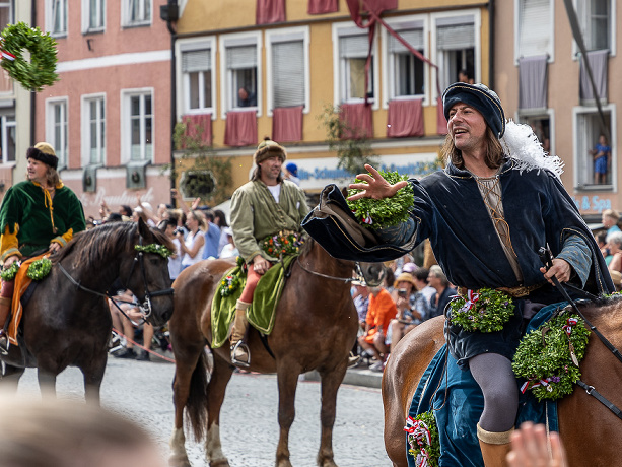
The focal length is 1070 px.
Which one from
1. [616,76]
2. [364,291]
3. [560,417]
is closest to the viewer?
[560,417]

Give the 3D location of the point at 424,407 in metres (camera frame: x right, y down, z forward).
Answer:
(0.51, 0.78, 4.75)

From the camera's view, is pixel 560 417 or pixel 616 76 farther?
pixel 616 76

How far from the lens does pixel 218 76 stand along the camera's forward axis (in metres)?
30.7

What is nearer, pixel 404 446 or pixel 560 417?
pixel 560 417

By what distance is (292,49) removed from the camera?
29.5 metres

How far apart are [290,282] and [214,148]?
73.8ft

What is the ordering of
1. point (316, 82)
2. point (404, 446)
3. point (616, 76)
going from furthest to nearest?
point (316, 82) → point (616, 76) → point (404, 446)

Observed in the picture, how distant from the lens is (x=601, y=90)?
24818mm

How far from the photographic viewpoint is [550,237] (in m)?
4.68

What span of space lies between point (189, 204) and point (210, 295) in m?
21.3

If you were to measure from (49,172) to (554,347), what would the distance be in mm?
6032

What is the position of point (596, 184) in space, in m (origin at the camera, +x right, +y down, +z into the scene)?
(6.76, -1.17, 25.18)

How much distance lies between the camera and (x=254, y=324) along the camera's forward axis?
850 centimetres

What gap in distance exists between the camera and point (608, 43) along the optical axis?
25221 mm

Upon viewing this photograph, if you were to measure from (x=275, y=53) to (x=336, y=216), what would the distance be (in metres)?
26.0

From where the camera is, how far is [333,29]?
28.7 metres

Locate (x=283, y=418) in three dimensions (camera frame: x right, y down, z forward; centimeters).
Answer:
(-21, 141, 810)

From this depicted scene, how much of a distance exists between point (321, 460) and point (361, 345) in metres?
5.83

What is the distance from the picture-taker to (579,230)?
460 cm

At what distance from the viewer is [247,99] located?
30.6 metres

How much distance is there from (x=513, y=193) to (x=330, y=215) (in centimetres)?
86

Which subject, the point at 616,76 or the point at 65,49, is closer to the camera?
the point at 616,76
